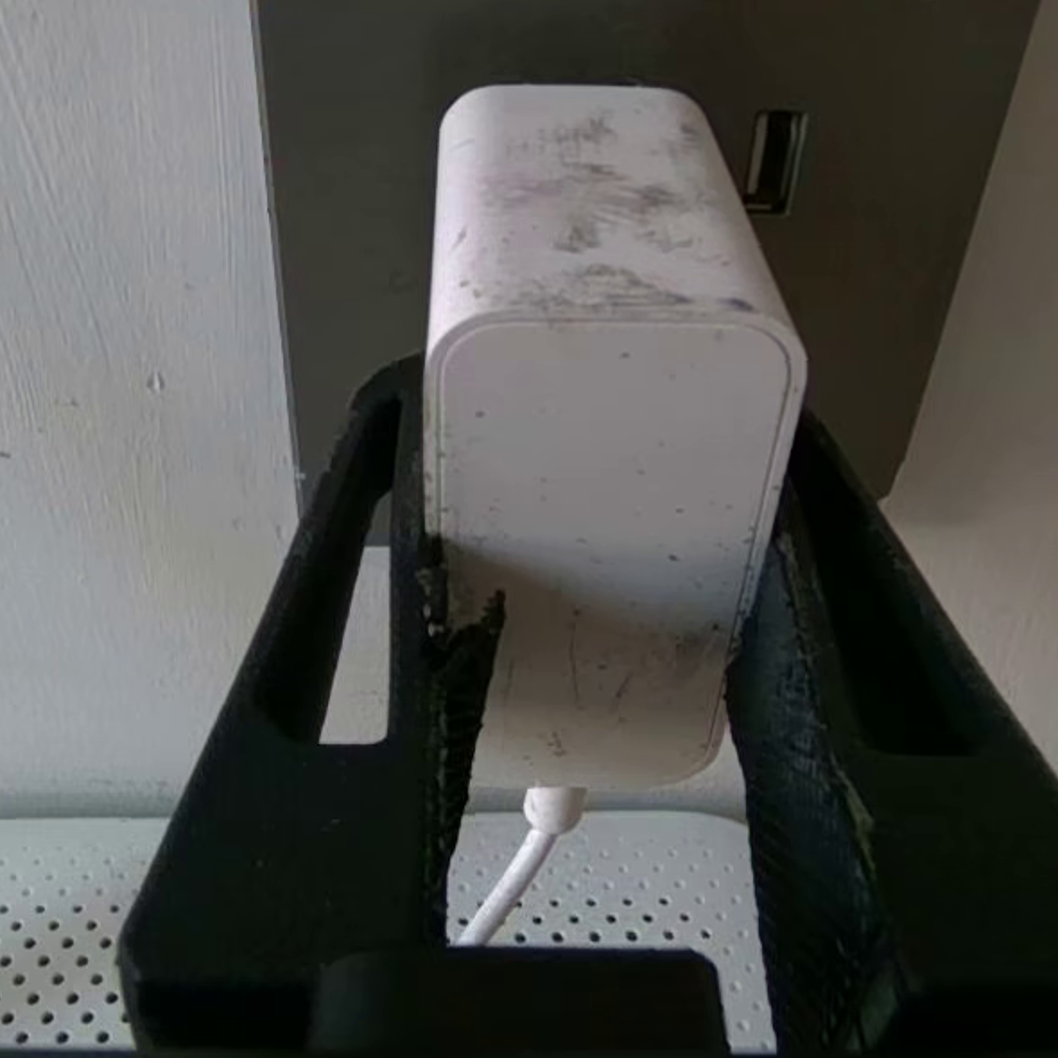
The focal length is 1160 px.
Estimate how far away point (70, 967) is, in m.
0.18
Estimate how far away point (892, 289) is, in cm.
14.7
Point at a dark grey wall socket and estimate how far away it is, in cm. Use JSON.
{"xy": [829, 17], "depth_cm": 12.8}
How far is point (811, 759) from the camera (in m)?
0.08
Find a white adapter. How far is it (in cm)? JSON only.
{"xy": [614, 348], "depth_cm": 9.0}
